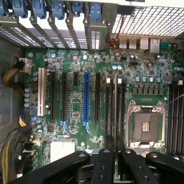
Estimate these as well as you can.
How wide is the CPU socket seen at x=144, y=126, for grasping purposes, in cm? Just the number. 7.7
